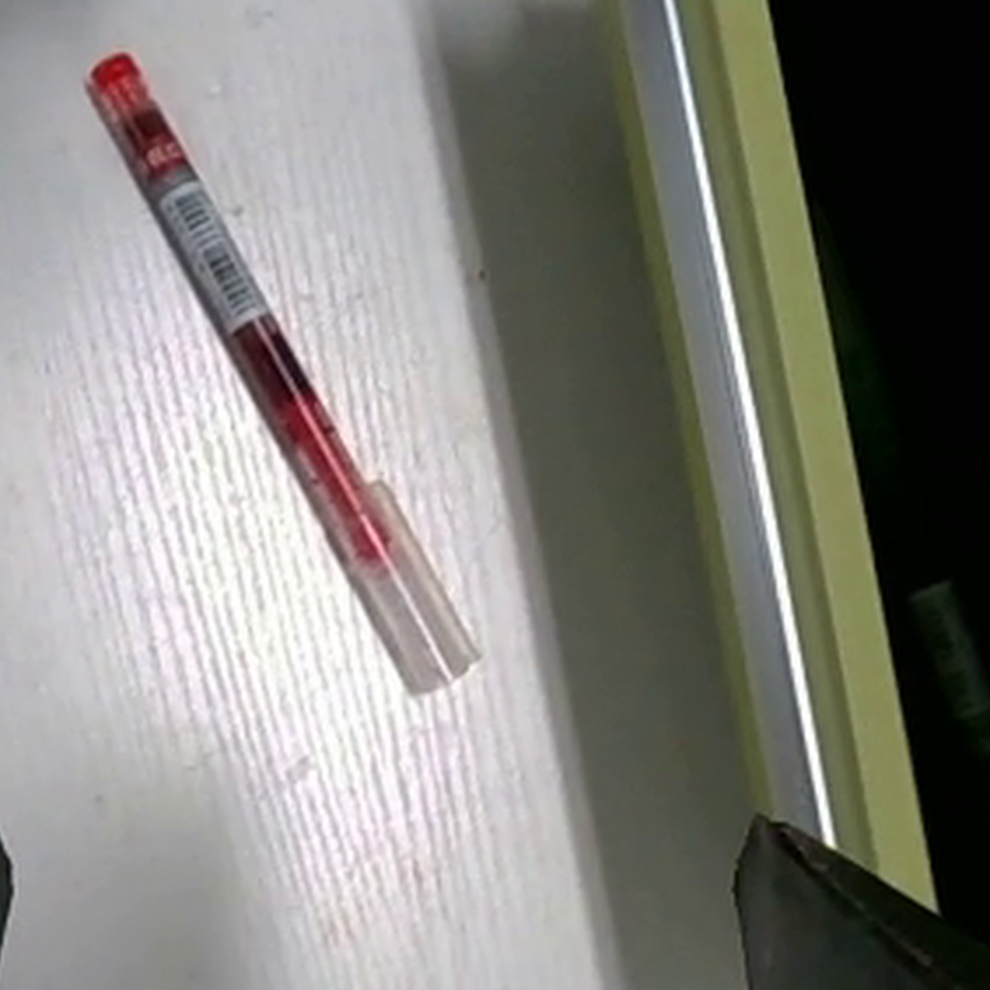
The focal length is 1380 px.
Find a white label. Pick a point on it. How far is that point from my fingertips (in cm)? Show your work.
Where the fingertips would meet: pixel (369, 855), depth: about 14.9 cm
White label: pixel (190, 218), depth: about 27.1 cm
Ahead = object depth - fingertip depth = 27.1 - 14.9 = 12.2 cm
Right of the fingertips: about -4.1 cm
Down from the fingertips: about -11.2 cm
Straight-line distance = sqrt(ahead^2 + right^2 + down^2) = sqrt(12.2^2 + (-4.1)^2 + (-11.2)^2) = 17.1 cm
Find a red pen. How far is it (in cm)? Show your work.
Pixel: (421, 631)
Edges: (109, 57), (449, 681)
Size in the image = sqrt((449 - 109)^2 + (681 - 57)^2) = 711 px
Actual size: about 14.2 cm
Depth = focal length * actual size / size in the image = 1380 * 14.2 / 711 = 27.6 cm
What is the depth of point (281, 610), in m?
0.28
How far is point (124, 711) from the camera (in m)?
0.27
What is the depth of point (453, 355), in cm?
29.5
